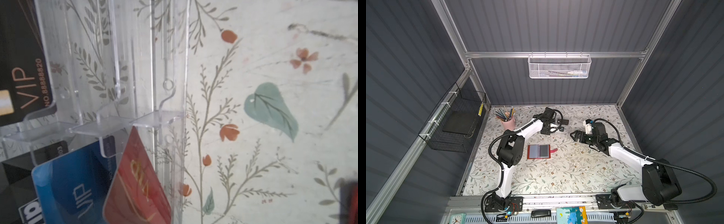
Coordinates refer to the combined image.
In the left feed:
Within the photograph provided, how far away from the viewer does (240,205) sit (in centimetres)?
13.4

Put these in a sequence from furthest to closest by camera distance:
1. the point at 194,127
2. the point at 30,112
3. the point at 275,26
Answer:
the point at 194,127 > the point at 275,26 > the point at 30,112

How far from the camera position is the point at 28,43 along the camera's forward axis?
80 mm

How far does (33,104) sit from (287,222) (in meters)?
0.166

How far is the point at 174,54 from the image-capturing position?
12.3 centimetres

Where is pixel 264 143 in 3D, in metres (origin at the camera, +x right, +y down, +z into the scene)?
(0.050, 0.019, 0.121)

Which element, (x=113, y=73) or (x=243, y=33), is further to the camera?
(x=113, y=73)

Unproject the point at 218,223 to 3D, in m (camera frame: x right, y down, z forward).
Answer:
(0.030, 0.081, 0.142)

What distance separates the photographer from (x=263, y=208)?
0.130 metres

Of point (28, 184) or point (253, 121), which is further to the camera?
point (253, 121)

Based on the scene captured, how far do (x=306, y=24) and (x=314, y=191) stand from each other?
0.086m

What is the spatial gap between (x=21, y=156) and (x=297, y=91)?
0.146m

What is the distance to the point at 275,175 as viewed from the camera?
4.85 inches

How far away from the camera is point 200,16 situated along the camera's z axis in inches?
4.56

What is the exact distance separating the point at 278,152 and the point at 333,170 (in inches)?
1.06

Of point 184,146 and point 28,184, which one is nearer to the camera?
point 28,184

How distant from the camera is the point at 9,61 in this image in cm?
7.5

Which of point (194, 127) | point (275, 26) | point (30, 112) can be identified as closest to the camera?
point (30, 112)

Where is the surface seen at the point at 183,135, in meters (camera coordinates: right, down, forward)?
(0.002, 0.016, 0.134)

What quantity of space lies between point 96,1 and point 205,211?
16.7 cm

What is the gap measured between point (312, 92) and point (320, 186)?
5.1 cm

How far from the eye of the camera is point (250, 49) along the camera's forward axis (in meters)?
0.113

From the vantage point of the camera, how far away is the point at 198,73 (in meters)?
0.123
